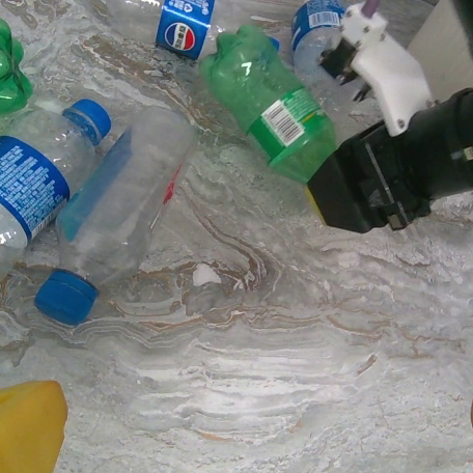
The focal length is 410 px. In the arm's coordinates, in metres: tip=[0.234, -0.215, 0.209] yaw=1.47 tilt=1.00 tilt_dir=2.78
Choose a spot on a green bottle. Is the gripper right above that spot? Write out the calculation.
Green bottle: at (271, 104)
Going straight down, the gripper lands at: (151, 444)
Error right in the picture ≈ 0.046 m
Error up in the picture ≈ 0.226 m
Picture right, in the arm's axes = (cos(yaw), sin(yaw)) = (cos(1.47), sin(1.47)) = (0.101, 0.995)
Picture up, in the arm's axes = (-sin(yaw), cos(yaw)) = (-0.995, 0.101)
Move = error right × picture right + error up × picture up = 0.046 × (0.101, 0.995) + 0.226 × (-0.995, 0.101) = (-0.220, 0.069) m
Goal = tip + move = (0.234, -0.215) + (-0.220, 0.069) = (0.014, -0.146) m
Length of the move = √((-0.220)² + 0.069²) = 0.231 m
Lined up (within 0.02 m)? 0.231 ≥ 0.02, so no
